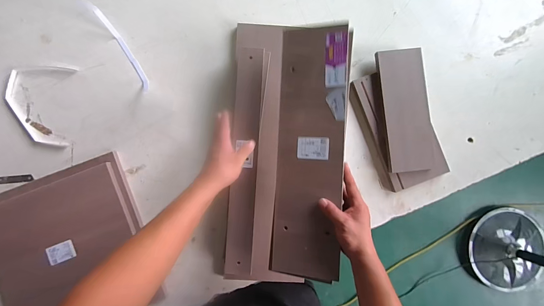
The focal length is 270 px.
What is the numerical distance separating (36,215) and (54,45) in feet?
1.45

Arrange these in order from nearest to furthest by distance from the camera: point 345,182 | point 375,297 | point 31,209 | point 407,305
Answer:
point 375,297
point 345,182
point 31,209
point 407,305

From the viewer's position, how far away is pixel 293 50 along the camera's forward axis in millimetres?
563

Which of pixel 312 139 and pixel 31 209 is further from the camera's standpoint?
pixel 31 209

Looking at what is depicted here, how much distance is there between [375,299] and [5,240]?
0.86m

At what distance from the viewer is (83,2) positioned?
69.3 centimetres

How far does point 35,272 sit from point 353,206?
2.647ft

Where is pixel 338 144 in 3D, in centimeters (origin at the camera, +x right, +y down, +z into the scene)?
(13.0, -1.7, 53.6)

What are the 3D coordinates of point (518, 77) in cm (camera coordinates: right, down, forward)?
(72.0, -22.2, 80.3)

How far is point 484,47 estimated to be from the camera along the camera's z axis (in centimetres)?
79.5

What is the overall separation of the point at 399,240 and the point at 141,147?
1.63 m

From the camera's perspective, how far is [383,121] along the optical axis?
2.307 feet

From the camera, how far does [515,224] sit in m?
2.00

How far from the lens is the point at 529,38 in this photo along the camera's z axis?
31.90 inches

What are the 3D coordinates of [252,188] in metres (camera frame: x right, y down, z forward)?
(-0.046, 0.081, 0.627)

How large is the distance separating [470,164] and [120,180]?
949mm

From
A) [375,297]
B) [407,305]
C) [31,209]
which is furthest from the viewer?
[407,305]

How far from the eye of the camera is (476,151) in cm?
79.5

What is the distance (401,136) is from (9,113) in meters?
1.00

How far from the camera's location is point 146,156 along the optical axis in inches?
27.34

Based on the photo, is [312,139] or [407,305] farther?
[407,305]

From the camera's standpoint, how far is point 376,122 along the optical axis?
711mm
